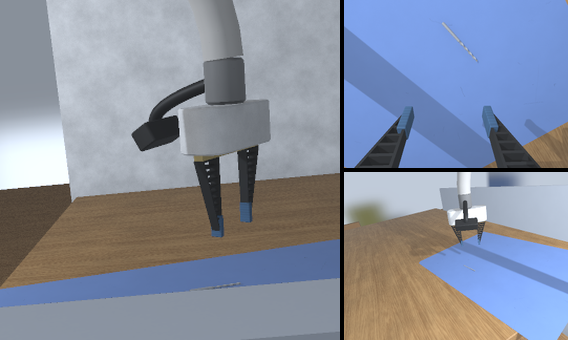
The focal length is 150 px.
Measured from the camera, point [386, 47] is 16.6 centimetres away.
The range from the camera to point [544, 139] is 25.3 centimetres.
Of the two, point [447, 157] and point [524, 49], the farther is point [447, 157].
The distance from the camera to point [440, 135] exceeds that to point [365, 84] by 5.1 centimetres.
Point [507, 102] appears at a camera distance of 21.0 centimetres.
